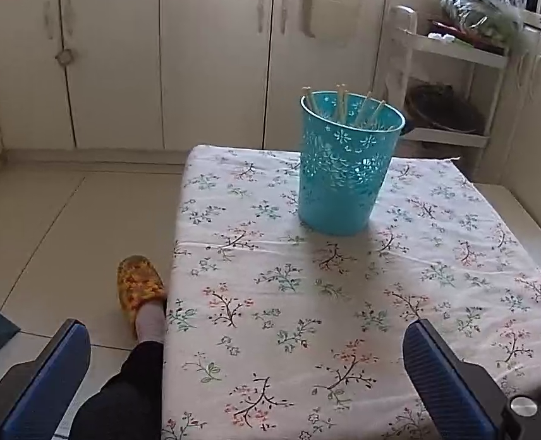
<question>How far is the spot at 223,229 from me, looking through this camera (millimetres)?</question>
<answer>497</answer>
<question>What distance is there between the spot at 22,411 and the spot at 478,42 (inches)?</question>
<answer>48.2</answer>
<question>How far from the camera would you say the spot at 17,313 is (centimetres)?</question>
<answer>82.6</answer>
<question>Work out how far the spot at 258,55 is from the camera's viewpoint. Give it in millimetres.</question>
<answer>1212</answer>
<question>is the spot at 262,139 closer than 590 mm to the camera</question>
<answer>no</answer>
